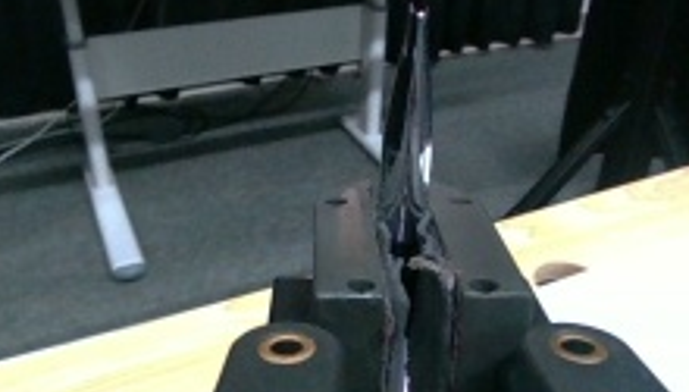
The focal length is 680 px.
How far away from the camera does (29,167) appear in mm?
1796

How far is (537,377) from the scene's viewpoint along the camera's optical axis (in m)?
0.069

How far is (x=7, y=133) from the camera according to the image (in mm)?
1972

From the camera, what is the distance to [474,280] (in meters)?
0.080

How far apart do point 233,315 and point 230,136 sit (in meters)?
1.544

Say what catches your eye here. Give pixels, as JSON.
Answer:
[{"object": "thin brush", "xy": [414, 64]}]

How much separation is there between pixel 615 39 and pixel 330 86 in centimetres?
101.6

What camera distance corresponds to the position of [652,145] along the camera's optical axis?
5.018ft

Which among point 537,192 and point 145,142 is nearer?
point 537,192

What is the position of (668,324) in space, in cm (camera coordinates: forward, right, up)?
(42.4, 20.2, -8.0)

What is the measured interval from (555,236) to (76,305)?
1084mm

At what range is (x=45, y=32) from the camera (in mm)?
1934

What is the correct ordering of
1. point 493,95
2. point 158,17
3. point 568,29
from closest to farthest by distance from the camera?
1. point 158,17
2. point 493,95
3. point 568,29

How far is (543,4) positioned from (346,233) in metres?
2.643

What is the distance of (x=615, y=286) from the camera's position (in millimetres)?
455

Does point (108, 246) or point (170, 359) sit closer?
point (170, 359)

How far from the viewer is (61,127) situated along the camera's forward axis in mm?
1961

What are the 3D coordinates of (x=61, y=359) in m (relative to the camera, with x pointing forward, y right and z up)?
(0.410, -0.174, -0.100)
